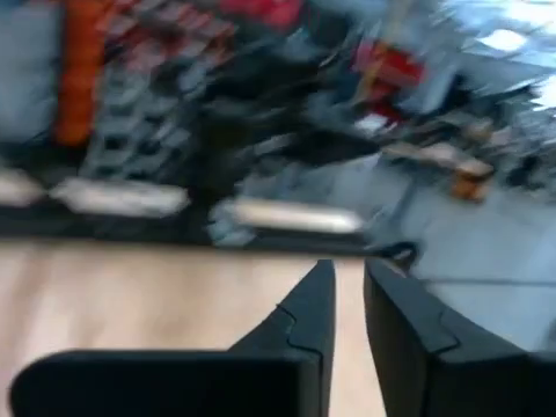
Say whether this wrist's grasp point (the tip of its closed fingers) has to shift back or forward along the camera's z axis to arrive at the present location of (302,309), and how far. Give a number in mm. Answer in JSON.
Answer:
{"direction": "back", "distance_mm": 36}

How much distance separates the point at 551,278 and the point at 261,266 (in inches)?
134.09

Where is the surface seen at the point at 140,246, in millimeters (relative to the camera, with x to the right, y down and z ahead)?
(-172, 48, 489)

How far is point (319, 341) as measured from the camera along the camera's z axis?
6.1cm

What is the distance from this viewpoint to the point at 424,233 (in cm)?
299.5

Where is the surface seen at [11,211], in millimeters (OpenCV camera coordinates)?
(-311, 3, 463)

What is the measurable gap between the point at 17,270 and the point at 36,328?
3.31 inches

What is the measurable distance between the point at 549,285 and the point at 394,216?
1.348m

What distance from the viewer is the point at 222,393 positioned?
3.6 centimetres

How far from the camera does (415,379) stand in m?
0.063

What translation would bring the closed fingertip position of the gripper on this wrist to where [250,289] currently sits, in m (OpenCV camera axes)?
(-0.053, 0.083, 0.370)

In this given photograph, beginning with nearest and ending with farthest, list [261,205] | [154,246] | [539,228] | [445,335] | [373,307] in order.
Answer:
1. [445,335]
2. [373,307]
3. [154,246]
4. [261,205]
5. [539,228]

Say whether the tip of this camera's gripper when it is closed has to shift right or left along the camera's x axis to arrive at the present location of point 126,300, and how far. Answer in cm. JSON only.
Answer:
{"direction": "left", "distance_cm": 17.7}

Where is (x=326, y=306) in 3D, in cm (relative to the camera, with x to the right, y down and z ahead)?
(0.9, 1.9, 7.3)

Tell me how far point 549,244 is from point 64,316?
14.639 feet

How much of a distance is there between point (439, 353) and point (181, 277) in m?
0.432

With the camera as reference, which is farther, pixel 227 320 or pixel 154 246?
pixel 154 246

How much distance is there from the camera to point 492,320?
2156 millimetres

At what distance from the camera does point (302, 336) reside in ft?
0.204

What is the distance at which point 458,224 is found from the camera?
342.4cm

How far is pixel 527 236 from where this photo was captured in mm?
3674

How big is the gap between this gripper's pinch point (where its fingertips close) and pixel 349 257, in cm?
52.4

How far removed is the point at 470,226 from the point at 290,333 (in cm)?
388.7

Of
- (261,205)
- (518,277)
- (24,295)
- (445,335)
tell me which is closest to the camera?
(445,335)

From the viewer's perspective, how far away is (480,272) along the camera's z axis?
264.9cm

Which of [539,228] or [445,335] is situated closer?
[445,335]
